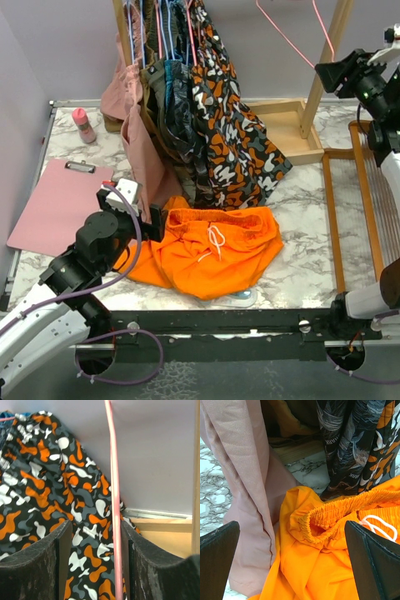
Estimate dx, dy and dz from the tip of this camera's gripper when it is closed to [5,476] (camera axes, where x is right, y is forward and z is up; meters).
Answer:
(-0.175, 0.193, 0.064)

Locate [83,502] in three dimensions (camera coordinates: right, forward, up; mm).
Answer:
(-43, 482, -7)

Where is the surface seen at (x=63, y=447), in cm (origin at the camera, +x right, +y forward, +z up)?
(-9.3, 46.8, 13.5)

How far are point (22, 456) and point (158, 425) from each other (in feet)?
0.968

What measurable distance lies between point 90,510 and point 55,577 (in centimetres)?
38.8

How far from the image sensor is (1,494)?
0.330m

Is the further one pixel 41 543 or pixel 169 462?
pixel 169 462

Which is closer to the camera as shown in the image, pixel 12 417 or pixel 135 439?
pixel 12 417

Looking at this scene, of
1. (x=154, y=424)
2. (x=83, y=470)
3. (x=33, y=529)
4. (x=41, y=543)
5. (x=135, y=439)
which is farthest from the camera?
(x=83, y=470)

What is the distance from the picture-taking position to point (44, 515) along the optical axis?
36.4cm

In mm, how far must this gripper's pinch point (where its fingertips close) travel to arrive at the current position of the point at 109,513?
359

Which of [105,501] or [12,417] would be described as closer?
[12,417]

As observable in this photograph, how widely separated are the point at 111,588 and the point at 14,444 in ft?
1.303

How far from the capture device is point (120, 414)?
40.0cm

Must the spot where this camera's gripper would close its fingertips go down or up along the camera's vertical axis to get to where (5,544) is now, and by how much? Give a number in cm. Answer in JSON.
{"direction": "down", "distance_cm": 6.4}

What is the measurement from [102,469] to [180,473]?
0.222 m

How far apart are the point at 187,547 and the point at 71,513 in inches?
13.19

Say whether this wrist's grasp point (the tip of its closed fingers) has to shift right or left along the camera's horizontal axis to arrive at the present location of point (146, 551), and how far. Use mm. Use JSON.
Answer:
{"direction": "right", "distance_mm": 24}

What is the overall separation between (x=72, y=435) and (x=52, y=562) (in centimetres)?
45.8

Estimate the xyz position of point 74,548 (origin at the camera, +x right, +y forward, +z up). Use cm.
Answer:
(-6.3, 43.6, -11.7)

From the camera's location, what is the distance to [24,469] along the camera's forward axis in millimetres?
371

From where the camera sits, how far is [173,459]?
44.0cm

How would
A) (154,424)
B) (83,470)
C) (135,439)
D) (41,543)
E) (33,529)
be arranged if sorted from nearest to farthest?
(41,543)
(33,529)
(154,424)
(135,439)
(83,470)

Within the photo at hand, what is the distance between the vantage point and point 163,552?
0.081 m

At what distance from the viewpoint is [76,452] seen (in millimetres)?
478

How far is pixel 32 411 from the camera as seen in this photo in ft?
1.576

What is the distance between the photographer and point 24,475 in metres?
0.359
